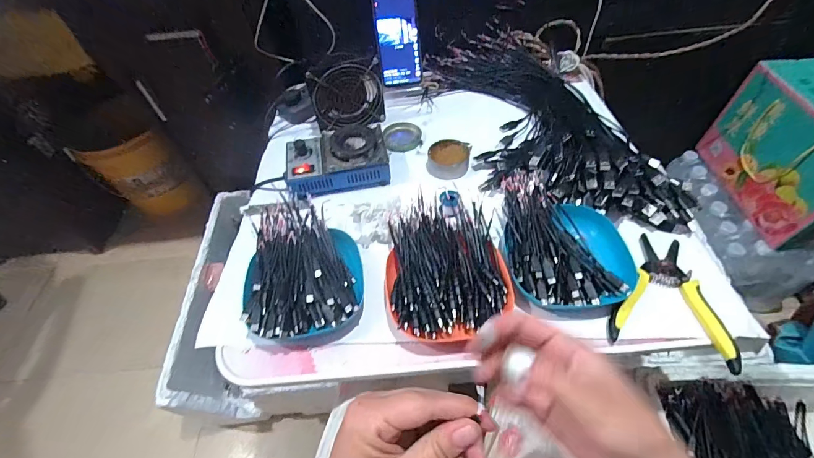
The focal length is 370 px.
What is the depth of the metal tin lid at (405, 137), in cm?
62.9
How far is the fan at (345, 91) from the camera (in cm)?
61.0
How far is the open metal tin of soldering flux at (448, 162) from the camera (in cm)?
57.0
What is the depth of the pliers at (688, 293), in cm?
41.7
